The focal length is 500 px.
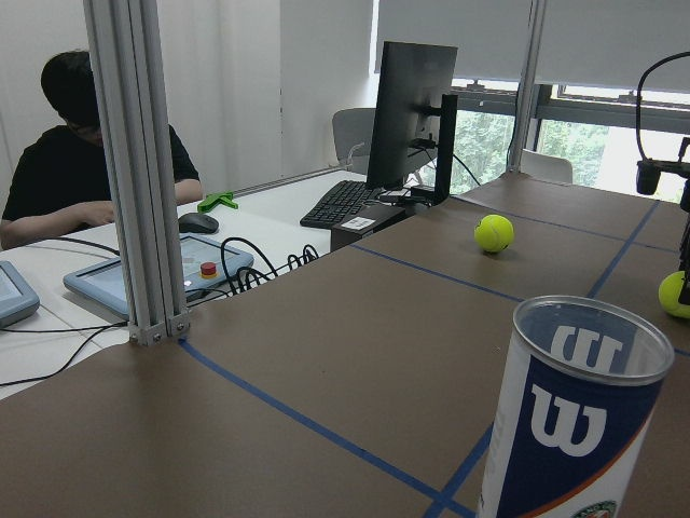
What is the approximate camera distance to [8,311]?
0.806m

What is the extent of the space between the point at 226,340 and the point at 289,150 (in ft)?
6.657

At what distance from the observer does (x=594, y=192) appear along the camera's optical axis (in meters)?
1.325

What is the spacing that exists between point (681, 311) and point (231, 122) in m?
2.302

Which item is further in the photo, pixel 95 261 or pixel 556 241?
pixel 95 261

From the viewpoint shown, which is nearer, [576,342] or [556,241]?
[576,342]

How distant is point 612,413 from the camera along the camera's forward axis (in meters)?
0.229

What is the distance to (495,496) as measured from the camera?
28.7 centimetres

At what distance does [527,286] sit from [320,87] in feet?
6.836

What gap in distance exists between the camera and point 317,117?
2.634 metres

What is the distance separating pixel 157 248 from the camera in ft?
1.866

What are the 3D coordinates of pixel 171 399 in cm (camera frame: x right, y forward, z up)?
(-17.7, 51.1, -14.2)

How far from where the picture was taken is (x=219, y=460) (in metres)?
0.441

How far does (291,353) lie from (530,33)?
1190mm

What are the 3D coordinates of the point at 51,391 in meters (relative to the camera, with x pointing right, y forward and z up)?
(-0.304, 0.516, -0.135)

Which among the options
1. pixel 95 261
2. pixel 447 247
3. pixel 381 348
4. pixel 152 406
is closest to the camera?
pixel 152 406

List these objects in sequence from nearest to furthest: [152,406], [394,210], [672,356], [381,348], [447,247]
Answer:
1. [672,356]
2. [152,406]
3. [381,348]
4. [447,247]
5. [394,210]

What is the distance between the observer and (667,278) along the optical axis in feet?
2.350

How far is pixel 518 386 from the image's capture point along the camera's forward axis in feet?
0.841

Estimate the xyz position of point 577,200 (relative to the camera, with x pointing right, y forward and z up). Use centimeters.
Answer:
(58.2, 125.4, 15.2)

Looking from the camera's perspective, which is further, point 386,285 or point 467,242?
point 467,242

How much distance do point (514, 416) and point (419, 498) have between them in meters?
0.191

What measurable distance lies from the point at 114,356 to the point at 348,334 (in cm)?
27.7
